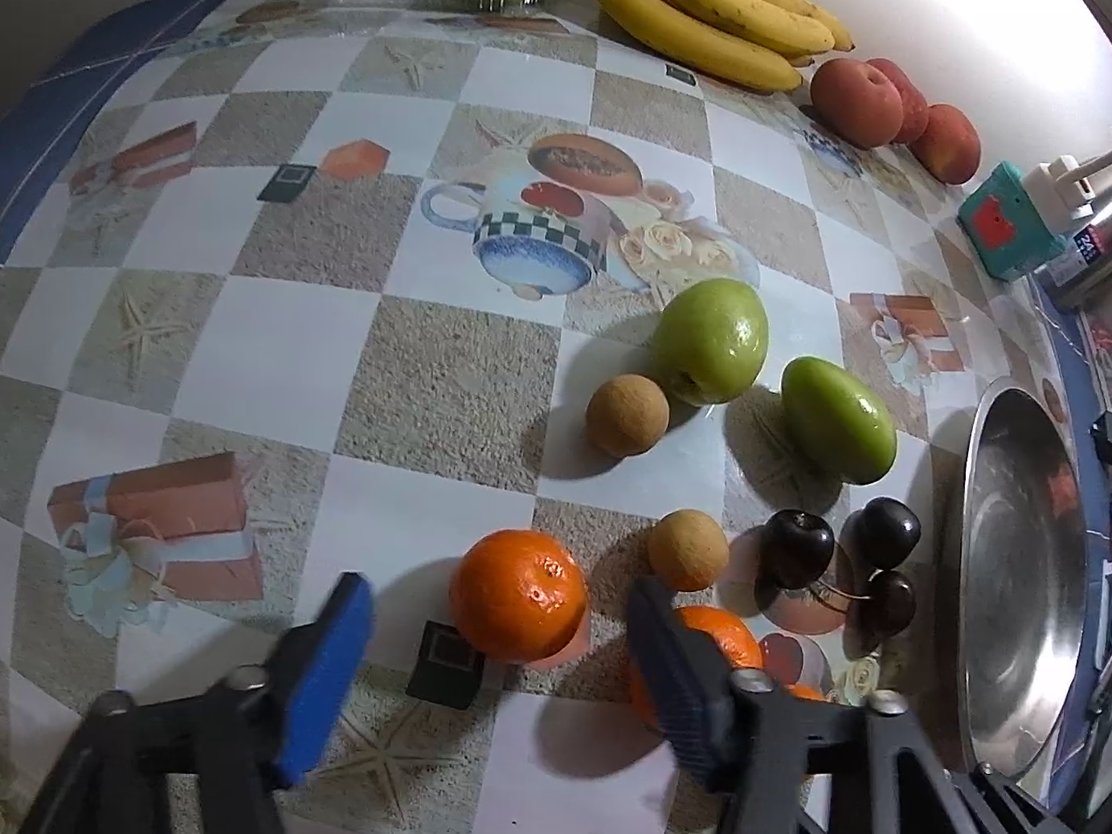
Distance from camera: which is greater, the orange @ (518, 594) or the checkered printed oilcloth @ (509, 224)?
checkered printed oilcloth
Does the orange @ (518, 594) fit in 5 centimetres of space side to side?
Yes.
